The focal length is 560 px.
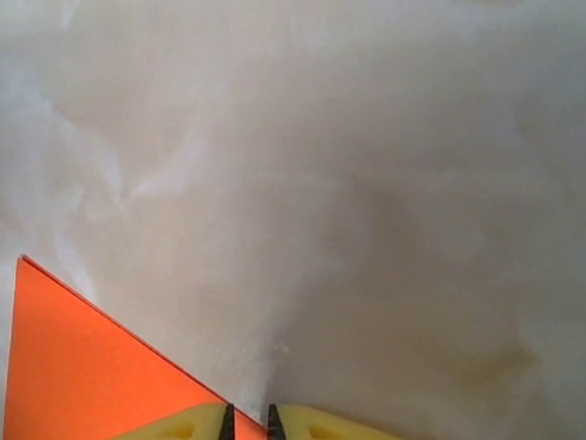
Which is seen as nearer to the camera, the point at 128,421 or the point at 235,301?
the point at 235,301

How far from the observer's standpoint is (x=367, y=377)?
3.31 inches

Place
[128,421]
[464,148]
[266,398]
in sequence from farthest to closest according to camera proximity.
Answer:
[128,421], [266,398], [464,148]

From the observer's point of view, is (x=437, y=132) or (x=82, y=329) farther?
(x=82, y=329)

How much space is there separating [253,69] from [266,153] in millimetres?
13

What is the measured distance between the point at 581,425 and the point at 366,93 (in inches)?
1.97

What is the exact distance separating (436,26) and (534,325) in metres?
0.04

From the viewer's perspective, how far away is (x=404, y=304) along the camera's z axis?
0.08 metres

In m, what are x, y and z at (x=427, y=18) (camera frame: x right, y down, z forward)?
(0.017, -0.026, 0.072)

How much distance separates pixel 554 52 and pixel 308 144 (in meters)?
0.03

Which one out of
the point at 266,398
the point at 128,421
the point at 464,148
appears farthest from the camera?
the point at 128,421

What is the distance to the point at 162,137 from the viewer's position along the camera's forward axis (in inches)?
3.95

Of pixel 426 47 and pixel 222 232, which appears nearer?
pixel 426 47

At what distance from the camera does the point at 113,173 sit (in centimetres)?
10.9

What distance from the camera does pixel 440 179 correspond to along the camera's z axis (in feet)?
0.24

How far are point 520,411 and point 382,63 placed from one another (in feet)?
0.16

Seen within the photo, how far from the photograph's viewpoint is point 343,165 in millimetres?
81

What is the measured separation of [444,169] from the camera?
74 millimetres

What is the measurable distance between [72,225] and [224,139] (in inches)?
1.86

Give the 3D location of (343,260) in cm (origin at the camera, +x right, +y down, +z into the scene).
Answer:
(0.7, 0.6, 8.4)

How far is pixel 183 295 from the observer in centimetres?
10.3

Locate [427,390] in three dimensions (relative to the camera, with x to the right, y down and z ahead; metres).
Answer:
(0.019, 0.024, 0.079)

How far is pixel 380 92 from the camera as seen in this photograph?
0.08 meters
